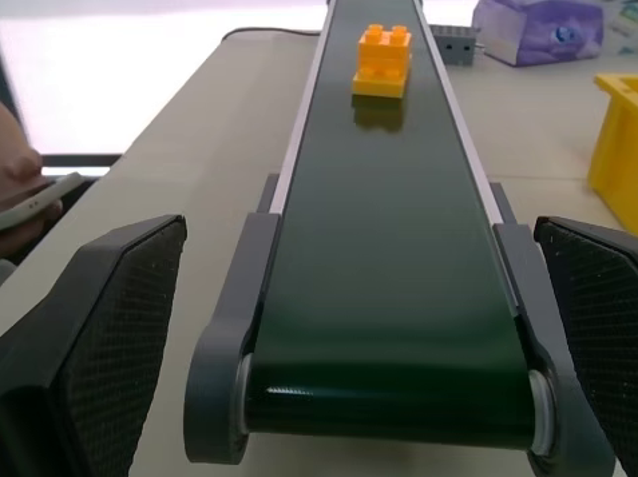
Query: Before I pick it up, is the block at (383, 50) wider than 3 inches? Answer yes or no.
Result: no
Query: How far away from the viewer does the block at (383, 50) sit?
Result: That's 12.4 inches.
